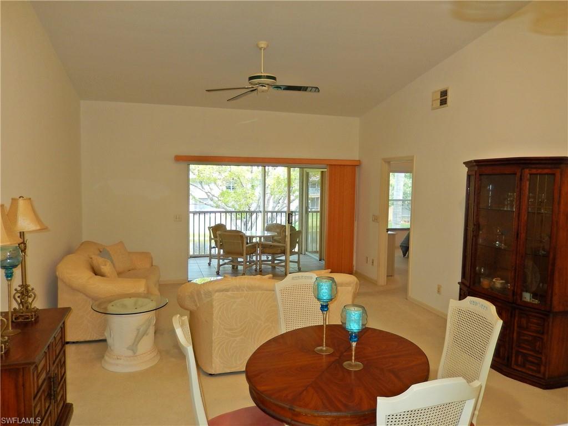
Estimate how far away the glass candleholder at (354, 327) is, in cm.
216.3
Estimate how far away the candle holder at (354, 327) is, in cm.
216.3
